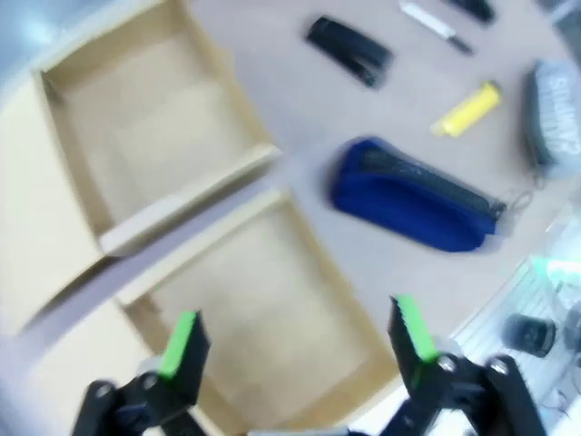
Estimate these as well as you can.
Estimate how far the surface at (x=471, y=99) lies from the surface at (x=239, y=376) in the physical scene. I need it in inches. 20.5 in
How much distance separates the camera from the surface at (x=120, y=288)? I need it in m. 0.343 m
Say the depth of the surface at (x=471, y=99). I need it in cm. 44.5 cm
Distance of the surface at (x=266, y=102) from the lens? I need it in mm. 389 mm
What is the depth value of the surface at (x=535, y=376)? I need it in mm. 431 mm
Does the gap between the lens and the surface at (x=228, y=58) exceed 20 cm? yes
